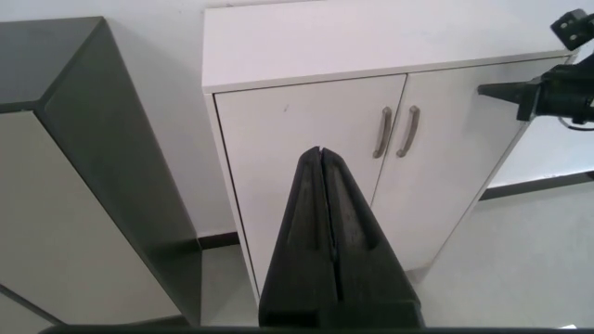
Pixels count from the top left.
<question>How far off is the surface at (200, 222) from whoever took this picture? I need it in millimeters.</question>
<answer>Roughly 879 millimeters.</answer>
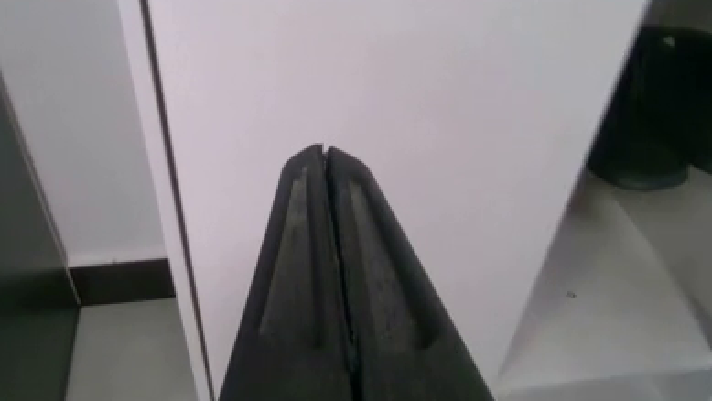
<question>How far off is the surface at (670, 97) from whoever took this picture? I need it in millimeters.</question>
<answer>Roughly 465 millimeters.</answer>
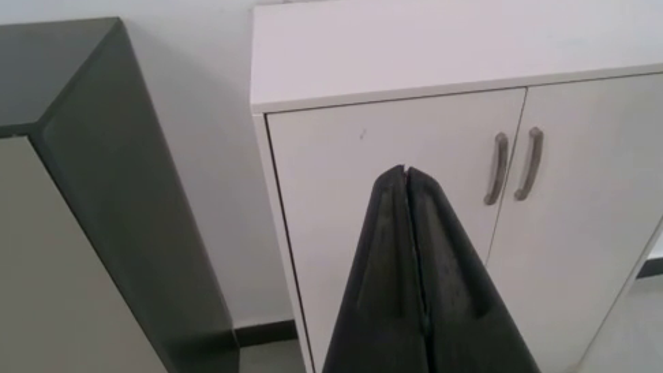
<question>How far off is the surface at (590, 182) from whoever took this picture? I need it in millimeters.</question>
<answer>Roughly 451 millimeters.</answer>
